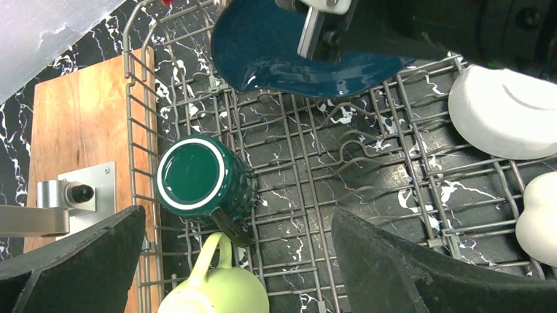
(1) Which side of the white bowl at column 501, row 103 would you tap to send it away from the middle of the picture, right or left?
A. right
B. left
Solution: B. left
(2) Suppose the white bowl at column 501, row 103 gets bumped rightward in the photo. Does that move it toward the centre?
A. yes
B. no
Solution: B. no
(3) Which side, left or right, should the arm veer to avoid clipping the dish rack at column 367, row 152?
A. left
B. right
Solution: A. left
